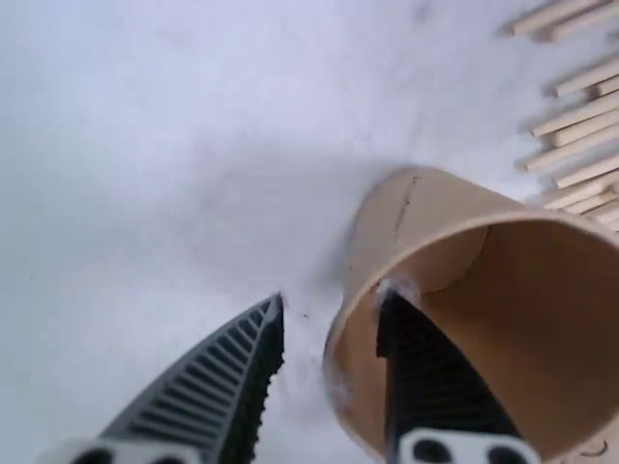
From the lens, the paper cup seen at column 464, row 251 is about 17.3 centimetres away.
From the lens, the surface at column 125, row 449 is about 7.4 centimetres away.
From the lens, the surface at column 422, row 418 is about 8.4 centimetres away.
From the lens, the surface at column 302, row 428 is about 21.4 centimetres away.
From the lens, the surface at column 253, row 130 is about 17.0 centimetres away.
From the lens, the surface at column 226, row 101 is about 16.7 centimetres away.
